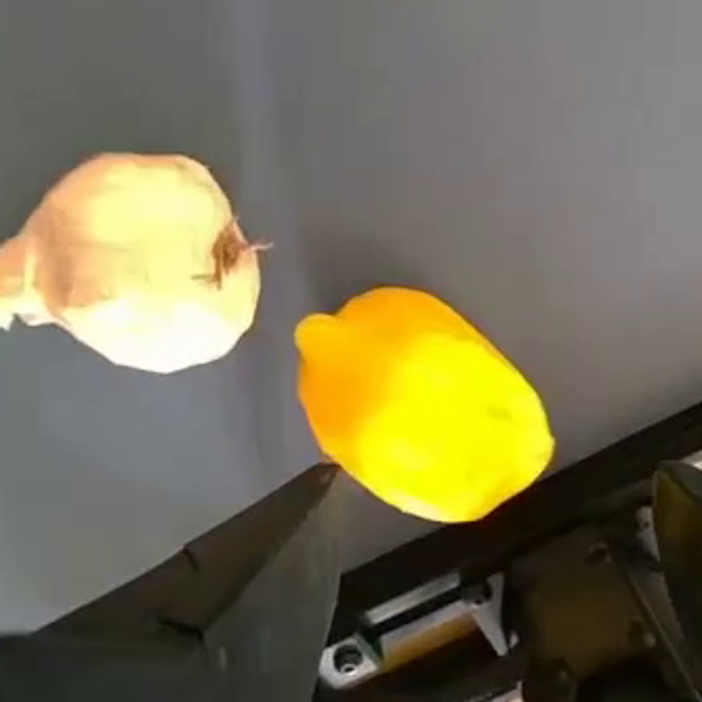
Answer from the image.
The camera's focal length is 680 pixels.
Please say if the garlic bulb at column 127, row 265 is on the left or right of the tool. Easy: left.
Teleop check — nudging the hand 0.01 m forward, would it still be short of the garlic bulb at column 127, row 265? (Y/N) Y
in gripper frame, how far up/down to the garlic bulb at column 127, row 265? The gripper should go 0.032 m up.
